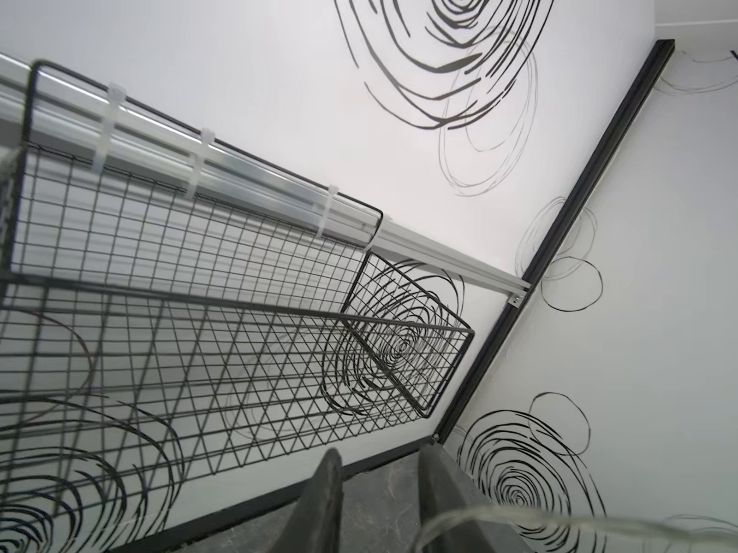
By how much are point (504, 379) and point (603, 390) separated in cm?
19.9

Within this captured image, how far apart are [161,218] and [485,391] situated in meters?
0.77

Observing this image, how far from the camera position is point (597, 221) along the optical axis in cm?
65.6

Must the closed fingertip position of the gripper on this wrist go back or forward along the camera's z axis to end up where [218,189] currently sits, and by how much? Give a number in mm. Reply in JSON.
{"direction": "forward", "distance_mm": 142}

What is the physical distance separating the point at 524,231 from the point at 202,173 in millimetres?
598

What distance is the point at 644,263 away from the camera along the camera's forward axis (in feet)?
1.93

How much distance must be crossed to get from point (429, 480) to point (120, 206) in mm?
249

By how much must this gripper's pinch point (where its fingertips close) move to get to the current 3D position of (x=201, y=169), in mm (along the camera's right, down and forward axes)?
(-121, -122, 129)

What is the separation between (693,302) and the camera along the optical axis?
53.1 cm

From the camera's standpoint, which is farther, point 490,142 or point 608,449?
point 608,449

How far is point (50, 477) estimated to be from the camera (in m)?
0.30

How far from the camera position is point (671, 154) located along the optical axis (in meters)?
0.58

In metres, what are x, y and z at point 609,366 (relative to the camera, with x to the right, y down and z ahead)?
(0.483, 0.169, 0.603)

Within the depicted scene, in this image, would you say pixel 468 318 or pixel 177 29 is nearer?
pixel 177 29

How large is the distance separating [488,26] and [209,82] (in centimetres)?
30.8

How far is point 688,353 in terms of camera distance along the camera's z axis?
0.53 m

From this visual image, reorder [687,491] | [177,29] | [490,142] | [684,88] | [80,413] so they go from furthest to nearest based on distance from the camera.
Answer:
[684,88]
[687,491]
[490,142]
[80,413]
[177,29]

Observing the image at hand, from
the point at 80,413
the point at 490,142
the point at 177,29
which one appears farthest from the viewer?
the point at 490,142

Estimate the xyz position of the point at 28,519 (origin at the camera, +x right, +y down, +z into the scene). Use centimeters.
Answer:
(-32.6, 21.8, 30.5)

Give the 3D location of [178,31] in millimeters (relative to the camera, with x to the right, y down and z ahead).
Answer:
(-128, -155, 216)

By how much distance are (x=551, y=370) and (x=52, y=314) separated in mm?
798

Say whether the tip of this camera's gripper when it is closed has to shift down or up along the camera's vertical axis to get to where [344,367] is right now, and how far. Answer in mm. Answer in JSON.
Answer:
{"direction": "down", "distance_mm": 85}

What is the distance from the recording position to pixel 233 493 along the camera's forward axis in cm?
45.1

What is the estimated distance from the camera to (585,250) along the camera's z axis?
2.177ft

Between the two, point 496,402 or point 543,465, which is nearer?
point 543,465

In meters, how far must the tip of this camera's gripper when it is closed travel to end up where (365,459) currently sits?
0.61

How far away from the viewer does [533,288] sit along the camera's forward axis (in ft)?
2.36
